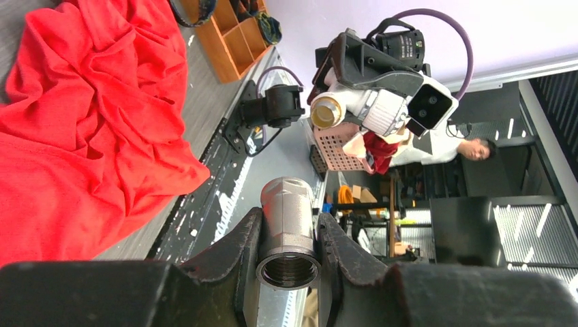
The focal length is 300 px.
farther one between pixel (x=575, y=208) and pixel (x=280, y=214) - pixel (x=575, y=208)
depth reading for pixel (x=487, y=214) - 11.6 ft
pixel (x=470, y=240) camera depth - 11.5 ft
depth at pixel (x=384, y=39) - 1.2 ft
range to pixel (x=549, y=27) - 2.3 ft
viewer distance to pixel (x=576, y=138) - 11.3 ft
Distance (pixel (x=487, y=214), pixel (x=576, y=138)) - 4.4 ft
